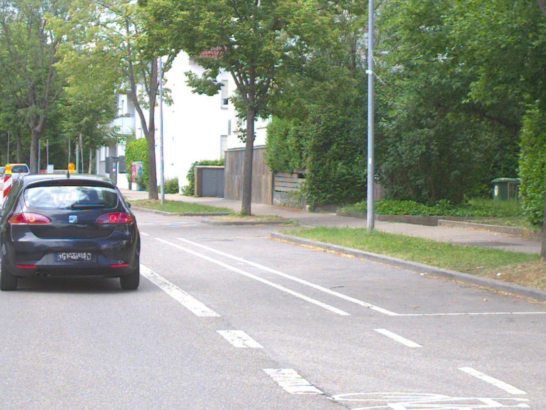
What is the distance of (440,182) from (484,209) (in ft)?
4.73

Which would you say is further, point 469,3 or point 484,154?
point 484,154

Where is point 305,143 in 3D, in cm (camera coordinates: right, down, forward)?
(102, -193, 5380)

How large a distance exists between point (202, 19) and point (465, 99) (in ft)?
25.2

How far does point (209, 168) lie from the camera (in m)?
79.7

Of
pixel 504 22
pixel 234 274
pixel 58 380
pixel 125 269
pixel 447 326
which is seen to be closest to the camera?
pixel 58 380

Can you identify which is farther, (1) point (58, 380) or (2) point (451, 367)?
(2) point (451, 367)

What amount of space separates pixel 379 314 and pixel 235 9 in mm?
25744

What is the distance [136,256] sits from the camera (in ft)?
64.7

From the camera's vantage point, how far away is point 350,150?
52.4 metres

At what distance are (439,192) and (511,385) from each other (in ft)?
108

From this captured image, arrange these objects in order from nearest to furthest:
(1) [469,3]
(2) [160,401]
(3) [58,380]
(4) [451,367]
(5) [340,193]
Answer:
(2) [160,401], (3) [58,380], (4) [451,367], (1) [469,3], (5) [340,193]

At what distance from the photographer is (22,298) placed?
1981 cm

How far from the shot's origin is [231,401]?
36.8 feet

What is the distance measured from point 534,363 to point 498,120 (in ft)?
85.5

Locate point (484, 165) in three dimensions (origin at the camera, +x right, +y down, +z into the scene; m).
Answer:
(5.57, -1.04, 44.89)

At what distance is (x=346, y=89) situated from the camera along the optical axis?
147 feet

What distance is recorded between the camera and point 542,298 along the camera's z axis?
1957 cm

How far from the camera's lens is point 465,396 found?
1164 cm

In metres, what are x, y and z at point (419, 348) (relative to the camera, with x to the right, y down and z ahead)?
(1.27, 1.23, 14.63)

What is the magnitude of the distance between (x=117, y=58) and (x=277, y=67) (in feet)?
71.4

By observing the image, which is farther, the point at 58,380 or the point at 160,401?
the point at 58,380

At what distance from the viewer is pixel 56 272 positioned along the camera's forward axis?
19.4 meters
